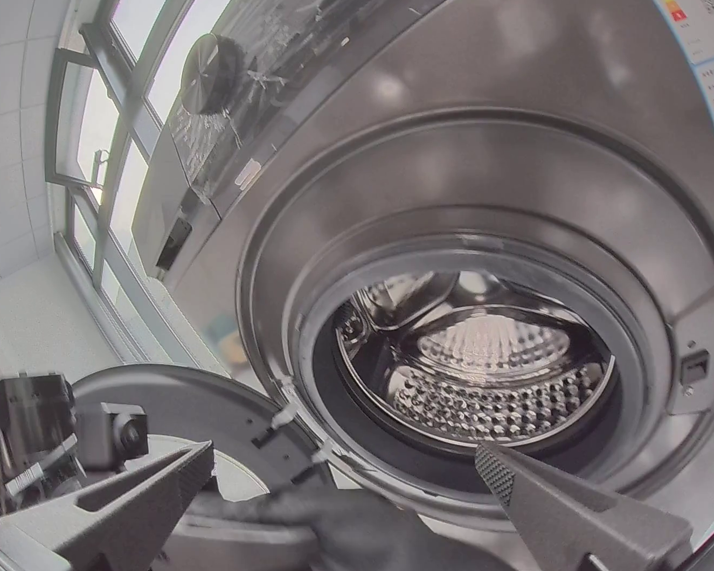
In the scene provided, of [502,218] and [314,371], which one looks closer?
[502,218]

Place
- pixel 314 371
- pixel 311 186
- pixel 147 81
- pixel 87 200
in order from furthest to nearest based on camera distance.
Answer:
pixel 87 200
pixel 147 81
pixel 314 371
pixel 311 186

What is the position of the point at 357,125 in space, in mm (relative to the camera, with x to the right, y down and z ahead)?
(1, -90, 145)

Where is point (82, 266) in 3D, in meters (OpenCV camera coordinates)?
(-3.450, -0.299, 2.585)

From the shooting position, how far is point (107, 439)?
94 mm

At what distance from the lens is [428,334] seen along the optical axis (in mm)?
571

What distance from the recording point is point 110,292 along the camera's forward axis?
8.686ft

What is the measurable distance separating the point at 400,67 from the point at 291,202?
0.113 metres

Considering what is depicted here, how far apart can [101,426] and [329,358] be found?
24.5cm

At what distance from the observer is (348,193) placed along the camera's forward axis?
17.5 centimetres

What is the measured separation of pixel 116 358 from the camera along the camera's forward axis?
8.761 ft

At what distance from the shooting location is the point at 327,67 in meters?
0.132

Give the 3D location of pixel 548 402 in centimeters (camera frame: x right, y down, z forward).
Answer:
(34.9, 20.3, 42.3)

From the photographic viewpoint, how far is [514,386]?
0.475 meters

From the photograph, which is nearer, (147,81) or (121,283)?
(147,81)

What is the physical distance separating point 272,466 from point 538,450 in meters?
0.325

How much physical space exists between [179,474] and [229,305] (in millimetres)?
235

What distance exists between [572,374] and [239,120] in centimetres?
59.6

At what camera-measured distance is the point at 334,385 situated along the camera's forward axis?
1.075 feet

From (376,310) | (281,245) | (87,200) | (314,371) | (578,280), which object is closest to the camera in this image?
(578,280)

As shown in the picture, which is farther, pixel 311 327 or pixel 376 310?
pixel 376 310

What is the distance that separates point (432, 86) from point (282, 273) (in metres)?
0.179

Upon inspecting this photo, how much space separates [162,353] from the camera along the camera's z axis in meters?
2.587
